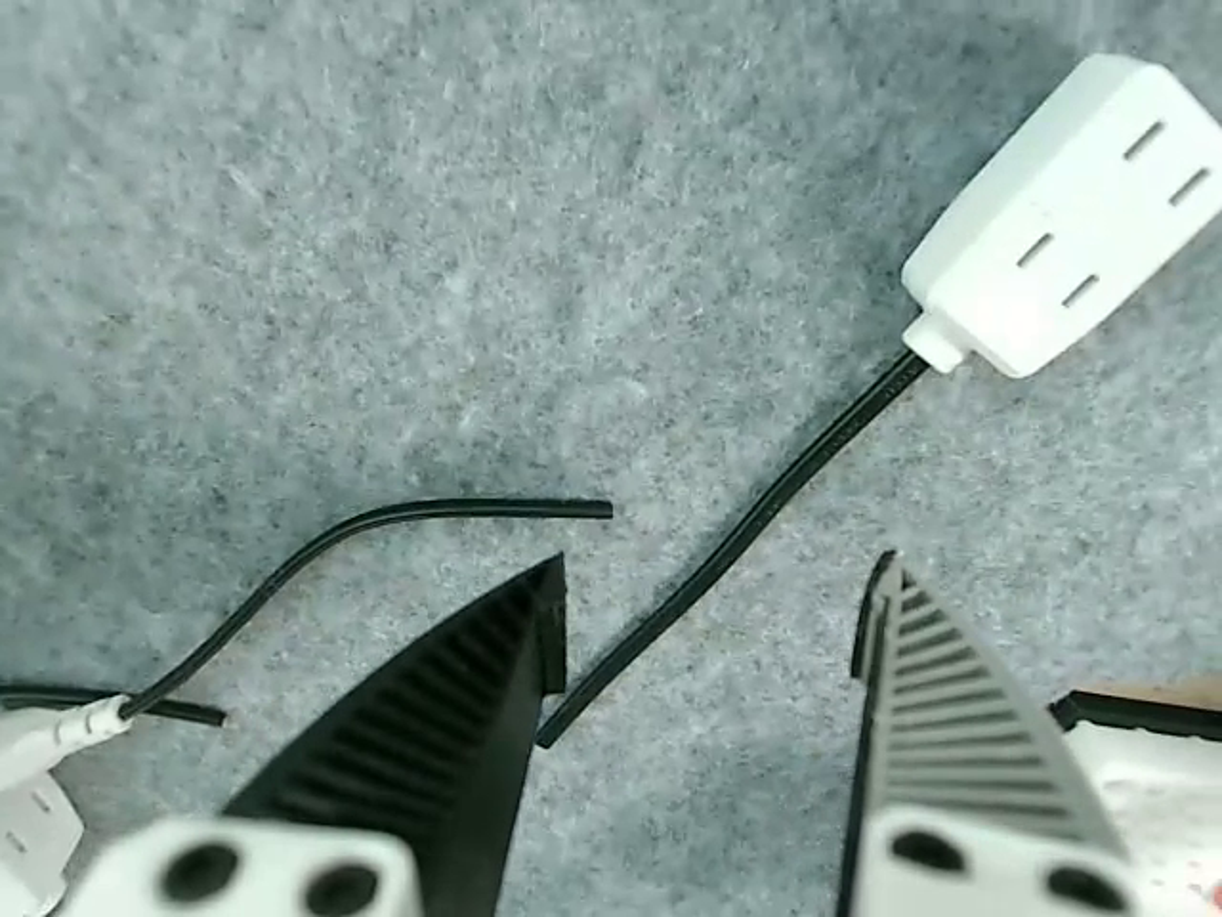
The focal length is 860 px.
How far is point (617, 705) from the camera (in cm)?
21.3
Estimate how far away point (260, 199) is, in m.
0.15
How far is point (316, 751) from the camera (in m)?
0.09
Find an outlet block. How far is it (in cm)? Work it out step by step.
Position in the image: (1060, 214)
Edge pixels: (990, 161), (1127, 297)
Size in the image = sqrt((1127 - 990)^2 + (297 - 161)^2) = 193 px
Physical size: about 3.3 cm
Depth = focal length * physical size / size in the image = 860 * 3.3 / 193 = 14.7 cm
